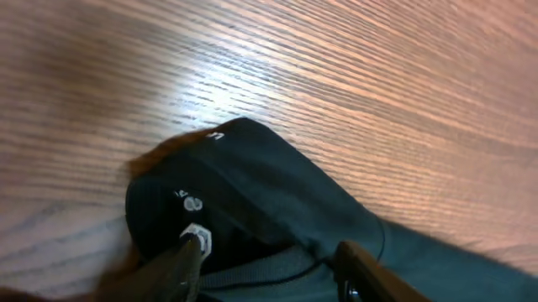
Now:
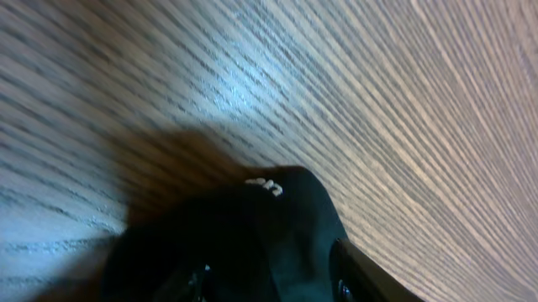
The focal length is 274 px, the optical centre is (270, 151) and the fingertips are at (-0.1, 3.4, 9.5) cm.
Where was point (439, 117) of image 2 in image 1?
[338, 39]
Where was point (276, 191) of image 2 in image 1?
[217, 136]
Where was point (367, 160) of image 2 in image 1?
[291, 94]
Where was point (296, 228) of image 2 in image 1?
[238, 155]
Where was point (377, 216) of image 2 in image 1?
[326, 133]
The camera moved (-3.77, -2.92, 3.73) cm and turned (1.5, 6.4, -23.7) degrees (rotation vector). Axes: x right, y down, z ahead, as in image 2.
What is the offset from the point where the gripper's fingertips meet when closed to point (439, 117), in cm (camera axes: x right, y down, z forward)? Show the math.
In image 1: (338, 39)
Lens distortion: small
Corrected for the turn = (338, 39) rotated by (-1.5, -6.4, 23.7) degrees = (343, 79)
Disparity in x = 343 - 439 = -96 px
Pixels from centre = 343 - 270 = 73 px
Depth = (focal length · move right - pixels from centre · move ahead) / disparity = (274 · (-3.77) - 73 · 3.73) / (-96) = (-1032.98 - 272.29) / (-96) = -1305.27 / (-96) = 13.6 cm
Right of the camera = (x - centre x) · depth / focal length = (439 - 270) · 13.6 / 274 = 8.4 cm
Down from the camera = (y - centre y) · depth / focal length = (117 - 151) · 13.6 / 274 = -1.7 cm
Offset = (right, down, depth) - fingertips = (8.4, -1.7, 13.6) - (-0.1, 3.4, 9.5) = (8.5, -5.1, 4.1) cm
Between the fingers? no
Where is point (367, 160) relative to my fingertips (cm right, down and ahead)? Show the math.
In image 1: (291, 94)
Lens distortion: small
Corrected for the turn = (291, 94) rotated by (-1.5, -6.4, 23.7) degrees = (281, 108)
Disparity in x = 281 - 367 = -86 px
Pixels from centre = 281 - 270 = 11 px
Depth = (focal length · move right - pixels from centre · move ahead) / disparity = (274 · (-3.77) - 11 · 3.73) / (-86) = (-1032.98 - 41.03) / (-86) = -1074.01 / (-86) = 12.5 cm
Right of the camera = (x - centre x) · depth / focal length = (367 - 270) · 12.5 / 274 = 4.4 cm
Down from the camera = (y - centre y) · depth / focal length = (160 - 151) · 12.5 / 274 = 0.4 cm
Offset = (right, down, depth) - fingertips = (4.4, 0.4, 12.5) - (-0.1, 3.4, 9.5) = (4.5, -3.0, 3.0) cm
Between the fingers? no
